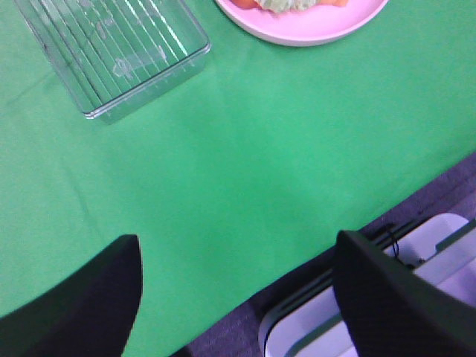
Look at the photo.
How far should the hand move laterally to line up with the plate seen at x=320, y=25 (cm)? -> Right: 9.3 cm
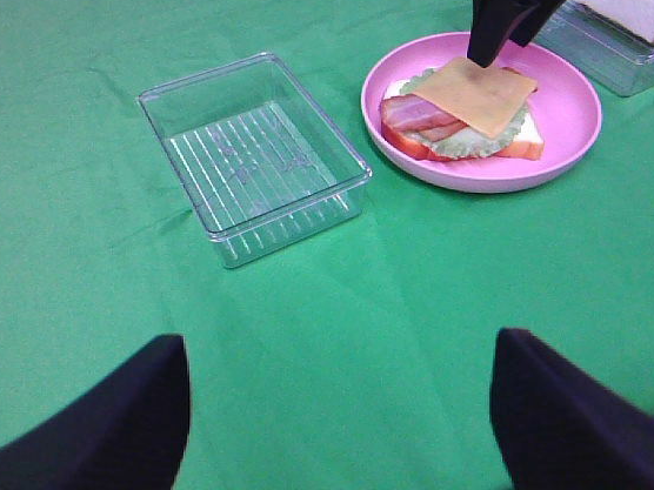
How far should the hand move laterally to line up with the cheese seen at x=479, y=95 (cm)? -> Right: 13.1 cm
